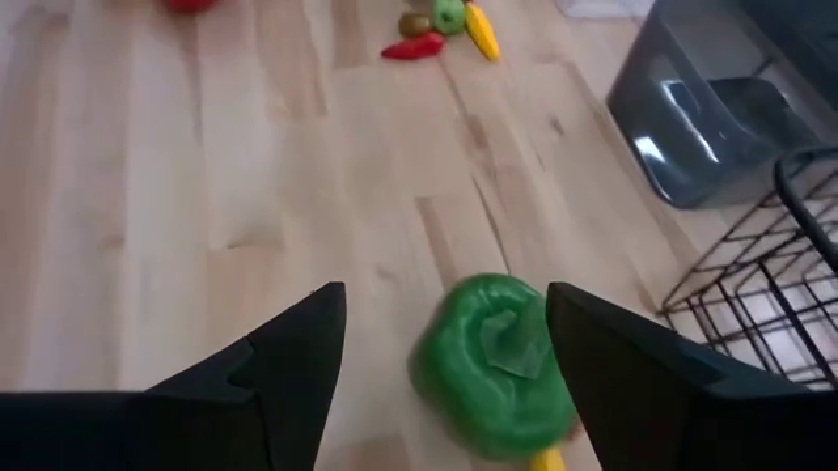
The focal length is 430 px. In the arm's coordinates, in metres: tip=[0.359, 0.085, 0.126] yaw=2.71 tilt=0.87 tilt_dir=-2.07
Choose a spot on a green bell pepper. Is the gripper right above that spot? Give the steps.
Green bell pepper: at (491, 360)
Spot straight below the gripper: (429, 363)
Error right in the image: about 0.025 m
Error up in the image: about 0.001 m
Image right, in the arm's axes = (cos(yaw), sin(yaw)) = (cos(2.71), sin(2.71)) = (-0.908, 0.418)
Image up, in the arm's axes = (-sin(yaw), cos(yaw)) = (-0.418, -0.908)
Move = error right * image right + error up * image up = 0.025 * (-0.908, 0.418) + 0.001 * (-0.418, -0.908) = (-0.023, 0.010) m
New position = tip + move = (0.359, 0.085) + (-0.023, 0.010) = (0.336, 0.095) m
Length of the move = sqrt((-0.023)^2 + 0.010^2) = 0.025 m
Lined up (within 0.02 m)? 0.025 >= 0.02, so no
